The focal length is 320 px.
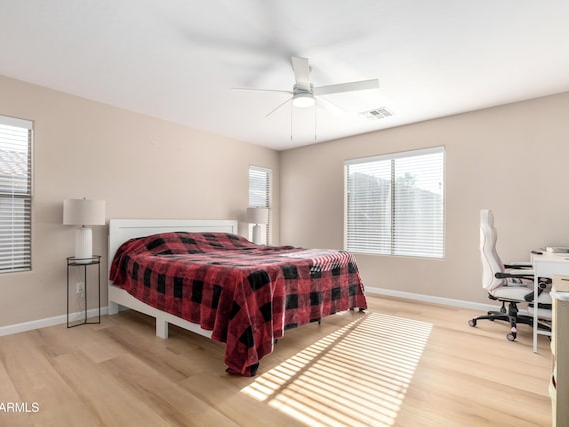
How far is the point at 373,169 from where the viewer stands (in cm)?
486

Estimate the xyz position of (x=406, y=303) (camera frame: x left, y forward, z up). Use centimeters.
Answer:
(-158, 413, -117)

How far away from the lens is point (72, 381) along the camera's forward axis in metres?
2.10

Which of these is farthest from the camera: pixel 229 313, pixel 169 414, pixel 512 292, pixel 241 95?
pixel 241 95

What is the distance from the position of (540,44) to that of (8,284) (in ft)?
16.3

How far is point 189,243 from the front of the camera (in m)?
3.85

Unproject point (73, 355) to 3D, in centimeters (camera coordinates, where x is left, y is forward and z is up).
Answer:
(165, 251, -111)

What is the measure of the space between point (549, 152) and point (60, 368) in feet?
16.0

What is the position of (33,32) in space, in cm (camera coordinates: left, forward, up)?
(181, 232, 131)

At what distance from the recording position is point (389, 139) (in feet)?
15.1

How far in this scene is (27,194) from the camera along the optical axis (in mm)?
3186

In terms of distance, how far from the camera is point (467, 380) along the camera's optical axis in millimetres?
2126

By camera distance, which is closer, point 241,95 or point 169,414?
point 169,414

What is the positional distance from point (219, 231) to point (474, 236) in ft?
11.3

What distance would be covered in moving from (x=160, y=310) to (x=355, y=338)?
177 centimetres

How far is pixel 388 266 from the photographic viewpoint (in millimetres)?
4598

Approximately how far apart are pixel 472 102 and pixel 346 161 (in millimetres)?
1930

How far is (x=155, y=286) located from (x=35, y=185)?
165 cm

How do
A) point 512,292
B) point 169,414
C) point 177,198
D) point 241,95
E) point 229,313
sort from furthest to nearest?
point 177,198, point 241,95, point 512,292, point 229,313, point 169,414

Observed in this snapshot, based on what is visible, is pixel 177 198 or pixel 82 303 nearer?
pixel 82 303

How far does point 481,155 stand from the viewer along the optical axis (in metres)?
3.81

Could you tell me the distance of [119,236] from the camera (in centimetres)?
374

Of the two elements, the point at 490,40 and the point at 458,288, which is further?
the point at 458,288
